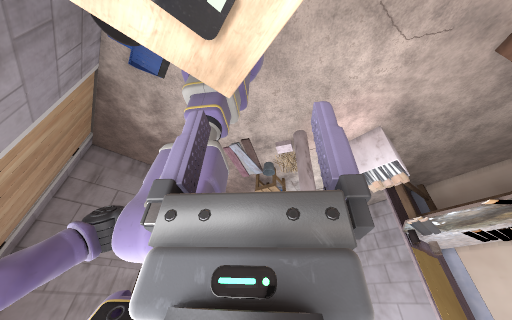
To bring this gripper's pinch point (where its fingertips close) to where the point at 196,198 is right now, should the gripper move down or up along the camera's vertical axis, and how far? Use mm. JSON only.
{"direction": "down", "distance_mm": 44}

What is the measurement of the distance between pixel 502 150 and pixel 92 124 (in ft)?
12.86

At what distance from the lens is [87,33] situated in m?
1.03

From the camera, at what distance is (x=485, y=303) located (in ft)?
5.71

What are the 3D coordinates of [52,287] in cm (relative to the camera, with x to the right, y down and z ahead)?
(-148.1, 92.8, 139.4)

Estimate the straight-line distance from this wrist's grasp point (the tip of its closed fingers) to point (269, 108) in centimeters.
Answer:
149.0

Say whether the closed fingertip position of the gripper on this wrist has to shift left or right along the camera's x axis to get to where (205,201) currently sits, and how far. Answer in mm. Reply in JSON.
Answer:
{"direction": "left", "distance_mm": 21}

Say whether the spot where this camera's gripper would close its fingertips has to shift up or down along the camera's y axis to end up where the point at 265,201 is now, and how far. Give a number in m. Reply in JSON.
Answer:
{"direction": "down", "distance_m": 0.044}

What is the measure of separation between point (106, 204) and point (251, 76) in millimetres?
1802

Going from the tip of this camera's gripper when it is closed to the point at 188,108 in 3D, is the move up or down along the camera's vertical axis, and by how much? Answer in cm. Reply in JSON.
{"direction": "up", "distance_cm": 15.6}

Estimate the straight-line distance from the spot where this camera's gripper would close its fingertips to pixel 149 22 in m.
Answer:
0.37

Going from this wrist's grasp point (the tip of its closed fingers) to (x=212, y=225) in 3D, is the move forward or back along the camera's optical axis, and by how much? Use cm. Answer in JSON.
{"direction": "back", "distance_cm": 6.1}

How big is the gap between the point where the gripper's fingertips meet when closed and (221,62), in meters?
0.34

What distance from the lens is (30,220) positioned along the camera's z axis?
4.659 ft

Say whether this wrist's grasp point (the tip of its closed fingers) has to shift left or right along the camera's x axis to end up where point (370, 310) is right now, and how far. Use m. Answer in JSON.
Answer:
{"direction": "right", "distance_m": 0.028}

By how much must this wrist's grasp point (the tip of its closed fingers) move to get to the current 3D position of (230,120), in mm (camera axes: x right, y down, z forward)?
(-114, -145, 716)

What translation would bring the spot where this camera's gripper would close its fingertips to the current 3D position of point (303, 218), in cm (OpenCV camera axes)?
(1.4, 4.9, -6.3)

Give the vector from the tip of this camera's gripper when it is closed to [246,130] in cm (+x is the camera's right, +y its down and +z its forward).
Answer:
(-8.9, -24.3, 163.8)

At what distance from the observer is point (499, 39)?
3.671 ft

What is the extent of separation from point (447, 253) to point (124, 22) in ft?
10.23
